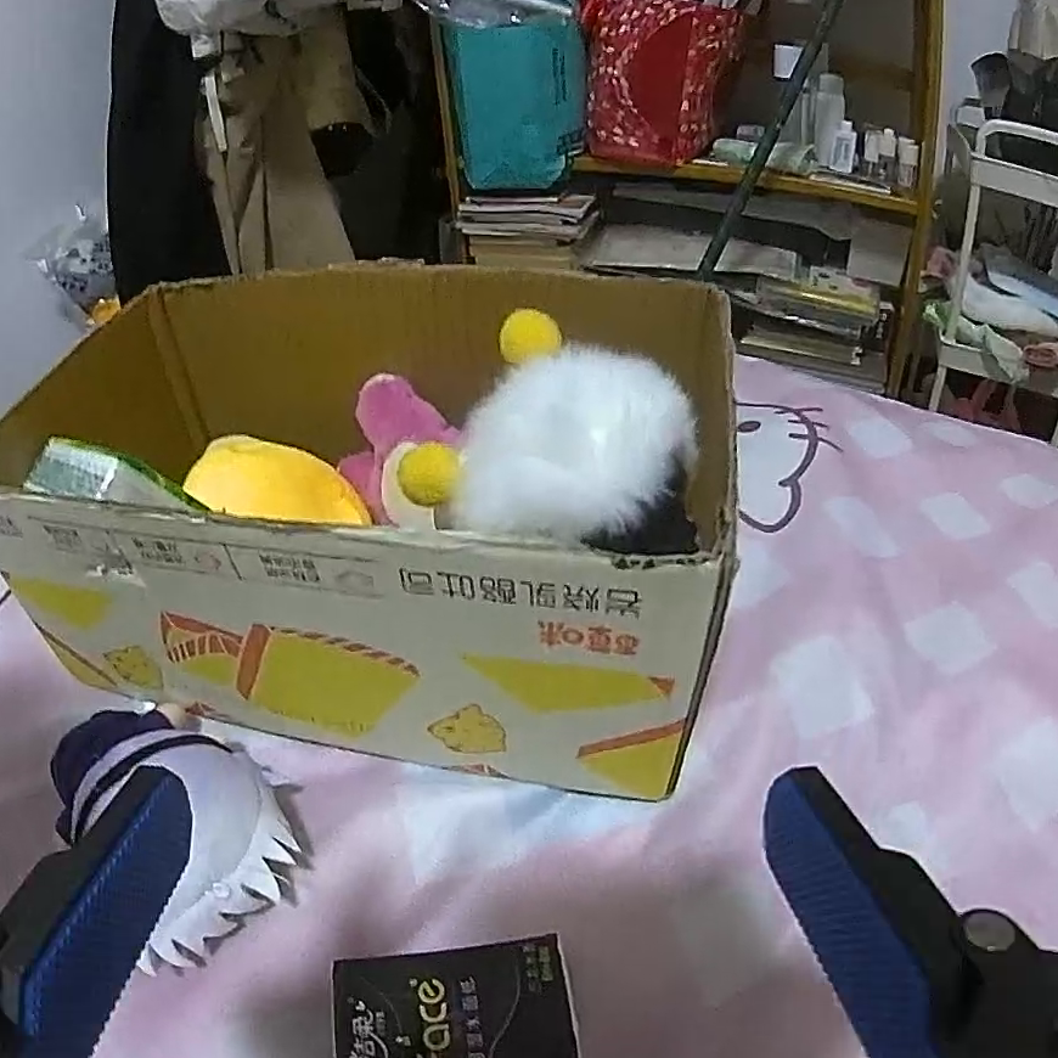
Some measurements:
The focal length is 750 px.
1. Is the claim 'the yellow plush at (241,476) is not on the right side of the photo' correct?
Yes
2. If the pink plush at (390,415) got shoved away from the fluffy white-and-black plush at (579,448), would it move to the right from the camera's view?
No
